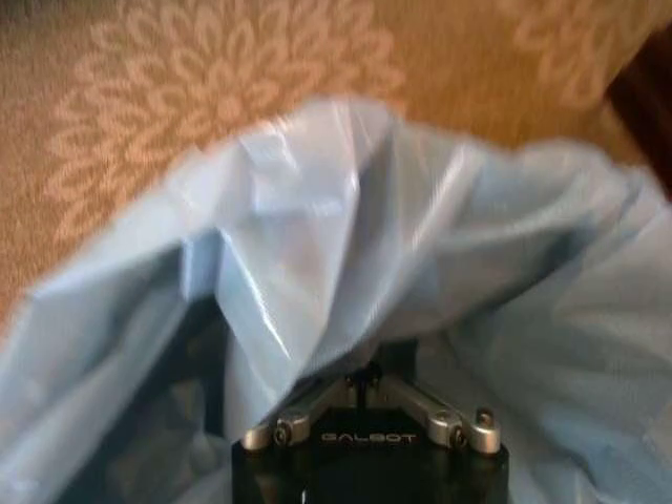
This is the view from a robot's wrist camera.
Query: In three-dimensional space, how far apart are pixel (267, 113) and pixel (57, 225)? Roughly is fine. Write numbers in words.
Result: ten inches
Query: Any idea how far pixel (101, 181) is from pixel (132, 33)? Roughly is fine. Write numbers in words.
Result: seven inches
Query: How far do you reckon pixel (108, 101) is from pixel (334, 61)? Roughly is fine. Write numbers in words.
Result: eleven inches
